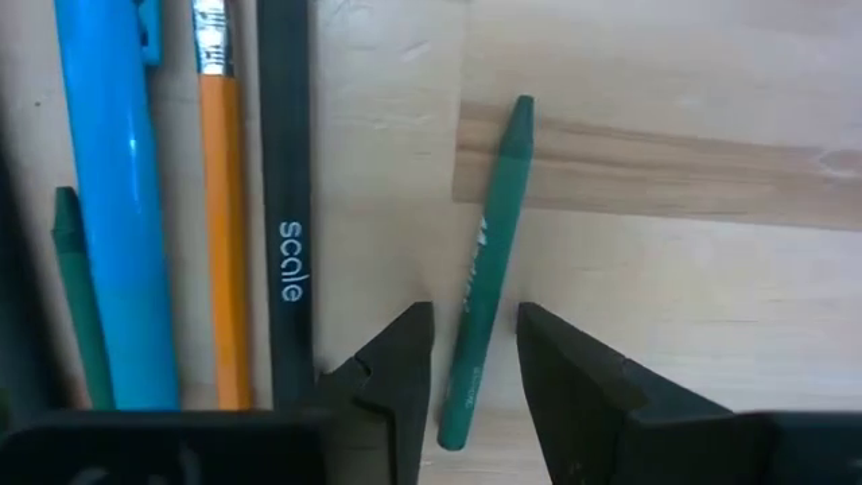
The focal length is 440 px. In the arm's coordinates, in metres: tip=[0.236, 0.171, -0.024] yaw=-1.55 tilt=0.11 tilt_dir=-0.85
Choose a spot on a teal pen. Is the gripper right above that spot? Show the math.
Teal pen: at (507, 187)
Where the gripper would land: (474, 320)
Offset right in the picture ≈ 0.006 m
Offset up in the picture ≈ 0.033 m
Picture right, in the arm's axes = (cos(yaw), sin(yaw)) = (cos(-1.55), sin(-1.55)) = (0.021, -1.000)
Picture up, in the arm's axes = (-sin(yaw), cos(yaw)) = (1.000, 0.021)
Move = offset right × picture right + offset up × picture up = 0.006 × (0.021, -1.000) + 0.033 × (1.000, 0.021) = (0.033, -0.005) m
New position = tip + move = (0.236, 0.171) + (0.033, -0.005) = (0.269, 0.166) m
Distance to move = √(0.033² + (-0.005)²) = 0.033 m
Lined up (within 0.02 m)? 0.033 ≥ 0.02, so no
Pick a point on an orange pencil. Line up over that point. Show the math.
Orange pencil: at (220, 93)
Where the gripper would land: (474, 320)
Offset right in the picture ≈ -0.053 m
Offset up in the picture ≈ 0.053 m
Picture right, in the arm's axes = (cos(yaw), sin(yaw)) = (cos(-1.55), sin(-1.55)) = (0.021, -1.000)
Picture up, in the arm's axes = (-sin(yaw), cos(yaw)) = (1.000, 0.021)
Move = offset right × picture right + offset up × picture up = -0.053 × (0.021, -1.000) + 0.053 × (1.000, 0.021) = (0.052, 0.054) m
New position = tip + move = (0.236, 0.171) + (0.052, 0.054) = (0.288, 0.225) m
Distance to move = √(0.052² + 0.054²) = 0.075 m
Lined up already (within 0.02 m)? 0.075 ≥ 0.02, so no
